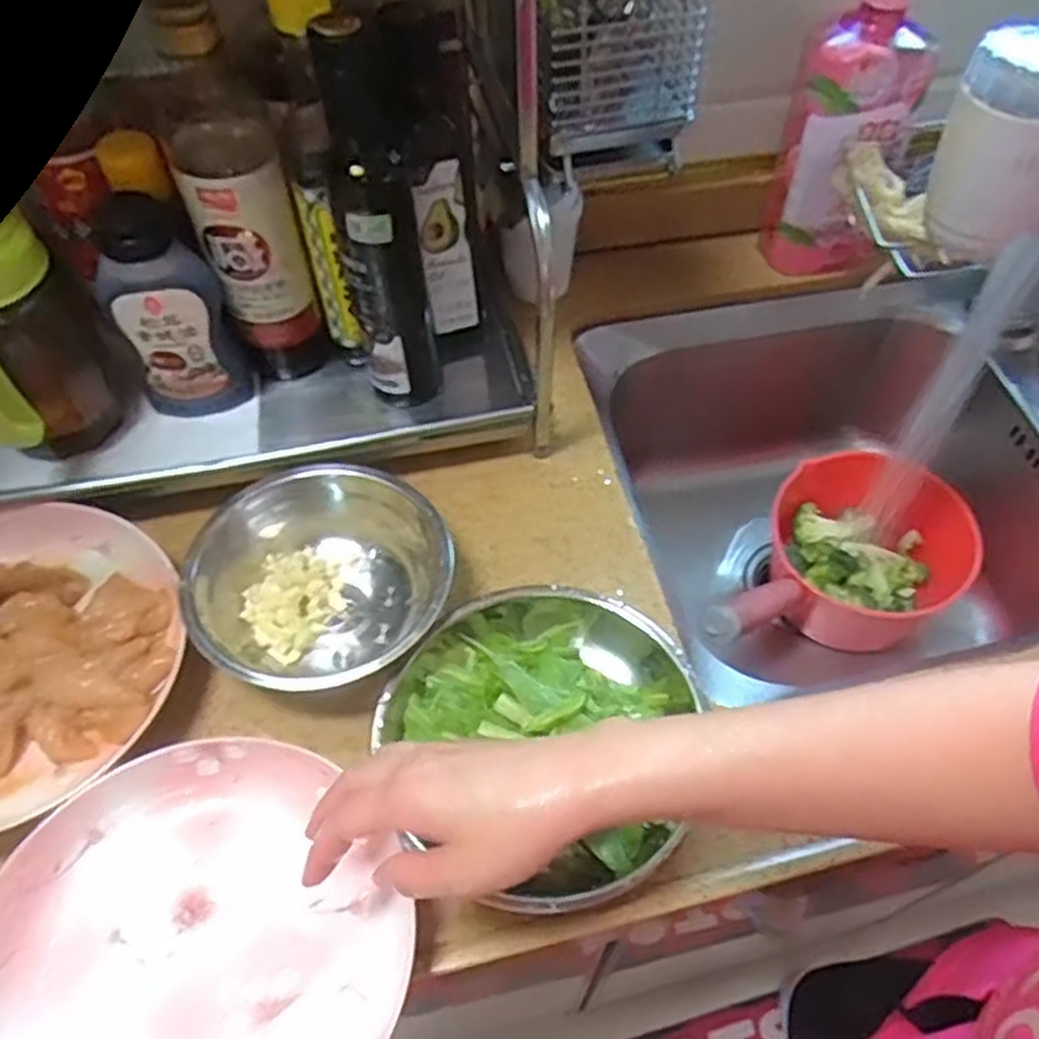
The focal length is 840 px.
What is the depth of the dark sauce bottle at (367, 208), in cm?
50.1
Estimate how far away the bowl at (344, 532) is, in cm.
51.3
